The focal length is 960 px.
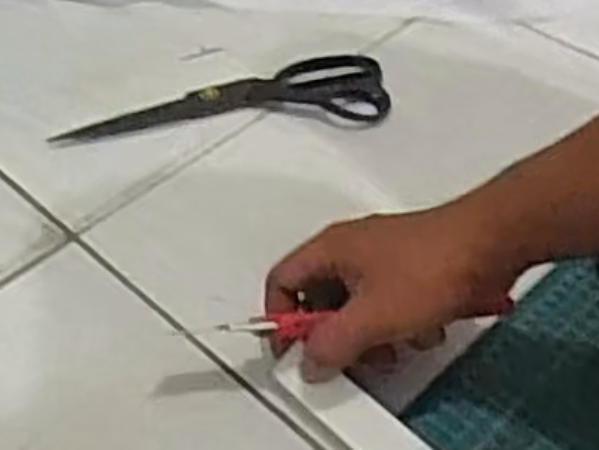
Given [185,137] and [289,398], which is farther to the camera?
[185,137]

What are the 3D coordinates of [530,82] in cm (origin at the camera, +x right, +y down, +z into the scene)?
(17.4, -10.9, 73.2)

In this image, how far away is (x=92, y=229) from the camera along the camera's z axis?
607 mm

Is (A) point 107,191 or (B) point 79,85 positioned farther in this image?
(B) point 79,85

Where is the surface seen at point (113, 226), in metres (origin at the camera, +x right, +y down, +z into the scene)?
(-0.119, 0.001, 0.611)

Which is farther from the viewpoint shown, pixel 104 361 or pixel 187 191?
pixel 187 191

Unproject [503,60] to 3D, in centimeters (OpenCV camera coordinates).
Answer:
(15.8, -12.8, 74.8)

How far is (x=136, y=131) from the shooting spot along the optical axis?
2.191 ft

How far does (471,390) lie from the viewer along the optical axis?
0.528 m

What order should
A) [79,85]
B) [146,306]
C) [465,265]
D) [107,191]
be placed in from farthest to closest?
1. [79,85]
2. [107,191]
3. [146,306]
4. [465,265]

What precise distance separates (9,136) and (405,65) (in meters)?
0.299

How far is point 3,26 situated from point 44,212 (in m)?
0.227

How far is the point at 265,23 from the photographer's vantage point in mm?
766

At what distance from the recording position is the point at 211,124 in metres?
0.674

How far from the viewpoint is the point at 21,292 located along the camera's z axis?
568 mm

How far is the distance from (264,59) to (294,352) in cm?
28.7

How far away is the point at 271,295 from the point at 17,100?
0.285 m

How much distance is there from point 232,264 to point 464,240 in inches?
7.00

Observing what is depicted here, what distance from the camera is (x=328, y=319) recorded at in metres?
0.493

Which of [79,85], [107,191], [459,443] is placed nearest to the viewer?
[459,443]

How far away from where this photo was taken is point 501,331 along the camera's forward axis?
0.550 meters

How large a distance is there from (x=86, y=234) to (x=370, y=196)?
18.7cm

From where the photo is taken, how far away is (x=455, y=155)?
672 mm
